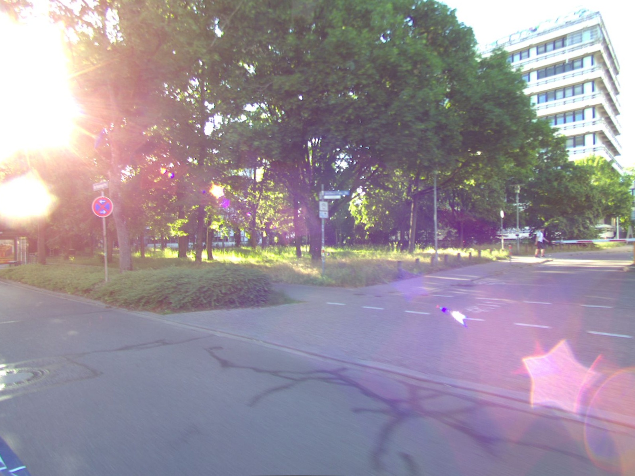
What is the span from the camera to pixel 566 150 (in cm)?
3525

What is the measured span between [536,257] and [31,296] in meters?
24.5

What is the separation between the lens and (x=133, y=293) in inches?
373

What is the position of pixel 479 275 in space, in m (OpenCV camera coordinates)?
(5.57, 1.26, 13.96)

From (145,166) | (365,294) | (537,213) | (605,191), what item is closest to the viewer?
(365,294)

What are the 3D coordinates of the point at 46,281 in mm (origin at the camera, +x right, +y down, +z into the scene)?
(-9919, 1555, 14038)

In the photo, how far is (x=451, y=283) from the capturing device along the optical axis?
12034 mm

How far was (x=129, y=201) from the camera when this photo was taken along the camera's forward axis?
19.3 metres

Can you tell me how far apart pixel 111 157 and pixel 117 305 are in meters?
8.22

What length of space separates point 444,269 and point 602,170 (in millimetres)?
31077

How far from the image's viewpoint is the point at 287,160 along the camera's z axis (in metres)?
13.5

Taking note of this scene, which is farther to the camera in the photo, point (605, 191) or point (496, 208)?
point (605, 191)

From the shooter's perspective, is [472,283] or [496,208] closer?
[472,283]

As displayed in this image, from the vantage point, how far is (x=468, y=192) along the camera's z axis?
3205 centimetres

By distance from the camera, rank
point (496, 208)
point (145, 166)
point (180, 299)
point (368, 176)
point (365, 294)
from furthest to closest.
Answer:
point (496, 208), point (368, 176), point (145, 166), point (365, 294), point (180, 299)

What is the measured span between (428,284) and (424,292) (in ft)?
5.05

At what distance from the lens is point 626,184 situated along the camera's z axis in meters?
38.4

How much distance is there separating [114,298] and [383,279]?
25.4 feet

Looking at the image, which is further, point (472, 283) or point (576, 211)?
point (576, 211)

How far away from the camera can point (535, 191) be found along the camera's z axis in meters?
36.4

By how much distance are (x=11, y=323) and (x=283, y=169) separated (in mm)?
10411

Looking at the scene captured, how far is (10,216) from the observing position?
1340 inches

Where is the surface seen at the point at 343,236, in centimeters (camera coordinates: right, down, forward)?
(294, -16, 4621)
